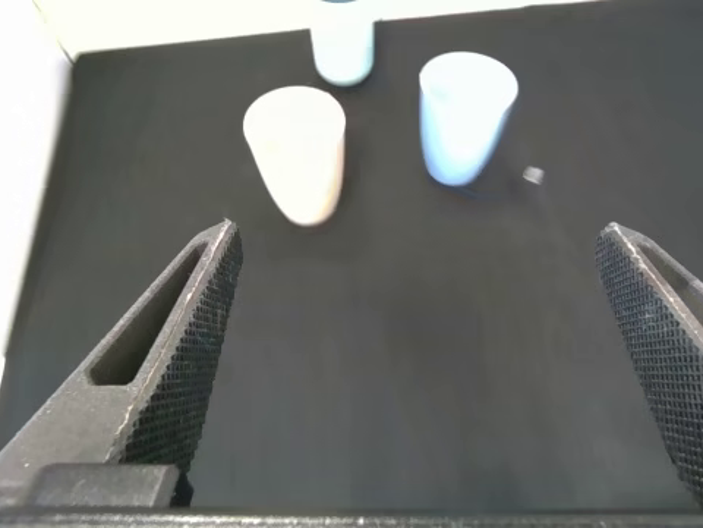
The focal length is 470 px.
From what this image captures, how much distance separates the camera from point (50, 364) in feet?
1.256

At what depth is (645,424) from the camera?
13.03 inches

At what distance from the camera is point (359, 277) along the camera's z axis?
0.409m

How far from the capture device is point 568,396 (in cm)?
34.5

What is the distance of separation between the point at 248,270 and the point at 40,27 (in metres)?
0.397

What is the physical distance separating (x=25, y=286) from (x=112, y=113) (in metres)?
0.223

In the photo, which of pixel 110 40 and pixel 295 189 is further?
pixel 110 40

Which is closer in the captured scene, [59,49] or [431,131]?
[431,131]

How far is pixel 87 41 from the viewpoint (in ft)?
1.924

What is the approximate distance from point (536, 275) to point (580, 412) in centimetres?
11.8

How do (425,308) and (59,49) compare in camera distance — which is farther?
(59,49)

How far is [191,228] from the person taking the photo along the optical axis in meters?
0.447

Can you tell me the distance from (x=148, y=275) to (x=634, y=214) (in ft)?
1.465

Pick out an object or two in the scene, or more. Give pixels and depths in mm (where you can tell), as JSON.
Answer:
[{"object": "teal green cup", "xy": [344, 41], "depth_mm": 489}, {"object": "light blue cup", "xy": [465, 115], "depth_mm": 372}, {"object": "cream-beige cup", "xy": [298, 151]}]

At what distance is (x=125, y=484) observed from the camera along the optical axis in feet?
0.203

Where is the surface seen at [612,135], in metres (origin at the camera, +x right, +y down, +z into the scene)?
(0.276, -0.135, 0.483)

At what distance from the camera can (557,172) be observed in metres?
0.460

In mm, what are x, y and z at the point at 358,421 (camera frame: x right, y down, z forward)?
(5, 115, 346)
